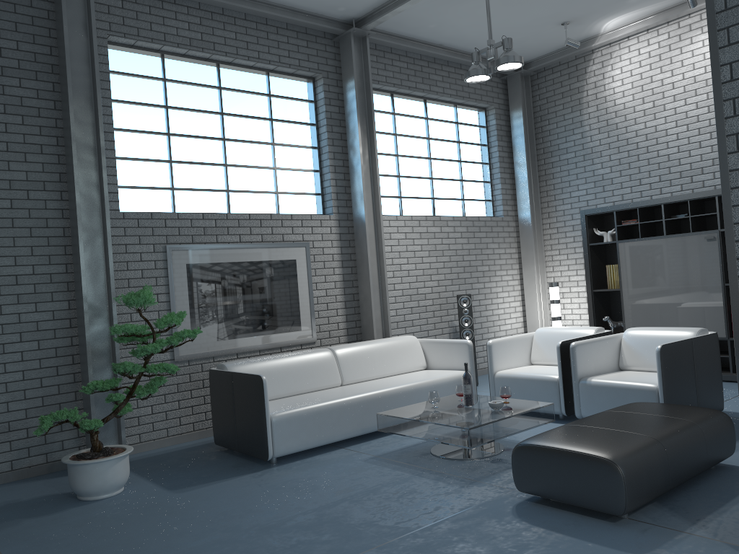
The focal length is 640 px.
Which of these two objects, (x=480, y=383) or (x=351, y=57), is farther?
(x=480, y=383)

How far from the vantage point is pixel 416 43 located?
7348 millimetres

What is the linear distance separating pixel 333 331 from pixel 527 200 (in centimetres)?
341

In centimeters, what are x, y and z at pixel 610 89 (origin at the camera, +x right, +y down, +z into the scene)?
(293, -228, 777)

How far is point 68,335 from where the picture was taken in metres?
5.02

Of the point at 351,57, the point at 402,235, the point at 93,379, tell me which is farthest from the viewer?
the point at 402,235

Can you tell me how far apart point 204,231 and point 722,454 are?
4.35 metres

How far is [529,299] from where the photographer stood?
846 centimetres

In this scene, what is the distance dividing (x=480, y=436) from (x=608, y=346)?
6.09 ft

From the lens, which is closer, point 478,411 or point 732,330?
point 478,411

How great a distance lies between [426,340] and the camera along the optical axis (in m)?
6.34

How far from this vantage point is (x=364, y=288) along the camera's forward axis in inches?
263

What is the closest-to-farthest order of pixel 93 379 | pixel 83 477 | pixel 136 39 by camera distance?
1. pixel 83 477
2. pixel 93 379
3. pixel 136 39

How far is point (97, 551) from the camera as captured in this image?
10.6 feet

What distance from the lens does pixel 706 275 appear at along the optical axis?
21.2 ft

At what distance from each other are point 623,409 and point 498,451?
0.92 metres

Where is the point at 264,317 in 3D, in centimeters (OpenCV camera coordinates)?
(-100, 39, 611)

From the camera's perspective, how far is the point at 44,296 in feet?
16.1

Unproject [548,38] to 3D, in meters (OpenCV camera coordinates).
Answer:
(2.12, -2.84, 7.61)

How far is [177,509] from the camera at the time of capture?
379cm

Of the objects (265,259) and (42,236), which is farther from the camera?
(265,259)

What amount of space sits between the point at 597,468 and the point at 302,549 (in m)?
1.47

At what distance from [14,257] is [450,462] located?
3.54 m
